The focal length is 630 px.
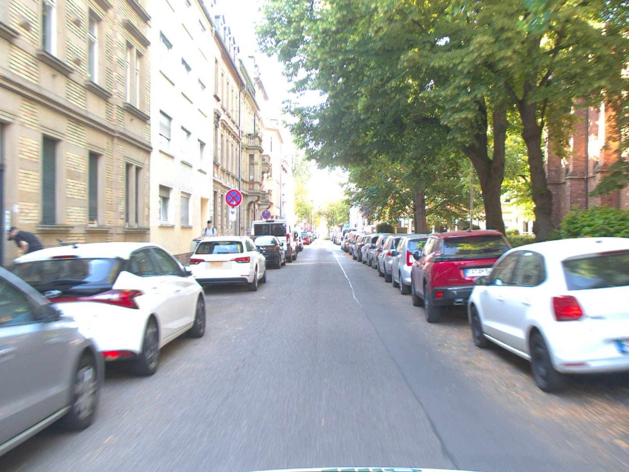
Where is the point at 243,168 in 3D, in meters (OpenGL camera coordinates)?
(-5.57, 5.04, -50.30)

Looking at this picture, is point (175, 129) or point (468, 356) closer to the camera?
point (468, 356)

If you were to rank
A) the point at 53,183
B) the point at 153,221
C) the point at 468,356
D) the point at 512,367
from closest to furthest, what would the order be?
the point at 512,367, the point at 468,356, the point at 53,183, the point at 153,221

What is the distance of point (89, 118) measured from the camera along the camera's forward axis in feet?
55.0

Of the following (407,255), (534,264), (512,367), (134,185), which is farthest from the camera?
(134,185)

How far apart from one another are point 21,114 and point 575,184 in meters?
38.5

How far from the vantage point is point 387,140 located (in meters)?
28.4

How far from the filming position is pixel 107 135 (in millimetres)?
18388

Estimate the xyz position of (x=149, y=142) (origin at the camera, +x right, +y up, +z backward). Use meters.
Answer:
(-5.70, 3.09, -22.16)

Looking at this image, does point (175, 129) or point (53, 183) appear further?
point (175, 129)

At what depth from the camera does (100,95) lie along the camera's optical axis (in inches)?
695

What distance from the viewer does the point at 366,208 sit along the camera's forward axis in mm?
60775

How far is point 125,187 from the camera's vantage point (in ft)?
64.8

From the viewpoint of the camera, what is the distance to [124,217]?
19688 mm

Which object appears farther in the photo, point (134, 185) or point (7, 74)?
point (134, 185)

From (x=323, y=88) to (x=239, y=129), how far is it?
1087 inches

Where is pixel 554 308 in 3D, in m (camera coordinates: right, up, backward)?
(2.40, -0.69, -6.25)

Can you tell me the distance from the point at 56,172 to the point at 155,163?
795cm

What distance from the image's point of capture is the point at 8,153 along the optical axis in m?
12.9

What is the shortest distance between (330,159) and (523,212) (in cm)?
4238

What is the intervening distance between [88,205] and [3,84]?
197 inches

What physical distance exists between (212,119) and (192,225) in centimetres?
729

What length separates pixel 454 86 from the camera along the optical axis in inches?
647
